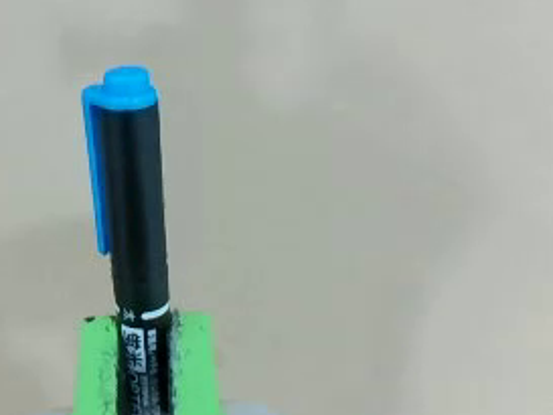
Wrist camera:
What's the camera depth reading for pixel x=357, y=108 (cm)? Reply in plain English.
Looking through the camera, pixel x=357, y=108 is about 22.6 cm away.

depth check: pixel x=513, y=114 beyond the dark pen at x=134, y=205?
yep

Give me the depth of pixel x=140, y=122. [cm] Reply in plain English.
Looking through the camera, pixel x=140, y=122 is about 10.5 cm away.

Tell me the distance from the viewpoint to pixel x=365, y=231. [cm] Reply in plain English.
Relative to the camera, pixel x=365, y=231 sits at a depth of 23.9 cm.

dist the dark pen at x=134, y=205 to pixel x=51, y=375 (cm)? Reply in plain English.
The distance separating the dark pen at x=134, y=205 and pixel x=51, y=375 is roughly 14.7 cm.

I wonder if pixel x=51, y=375 is further away from the camera than pixel x=138, y=209.
yep

